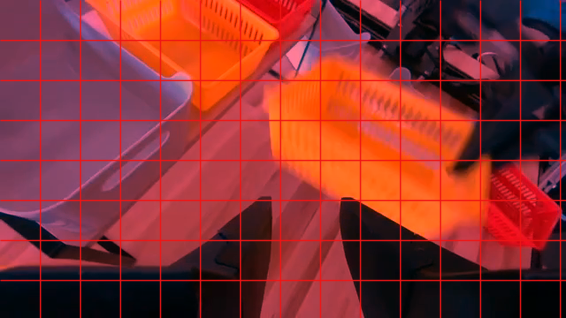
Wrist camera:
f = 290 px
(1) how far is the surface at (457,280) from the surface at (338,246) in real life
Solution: roughly 394 millimetres
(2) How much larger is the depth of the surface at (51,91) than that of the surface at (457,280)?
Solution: roughly 220 millimetres
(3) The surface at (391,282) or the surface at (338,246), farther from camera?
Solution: the surface at (338,246)
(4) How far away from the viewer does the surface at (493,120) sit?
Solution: roughly 222 millimetres
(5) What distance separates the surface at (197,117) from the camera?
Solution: roughly 296 millimetres
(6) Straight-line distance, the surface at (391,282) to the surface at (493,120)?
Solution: roughly 216 millimetres
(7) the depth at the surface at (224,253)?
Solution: roughly 63 millimetres
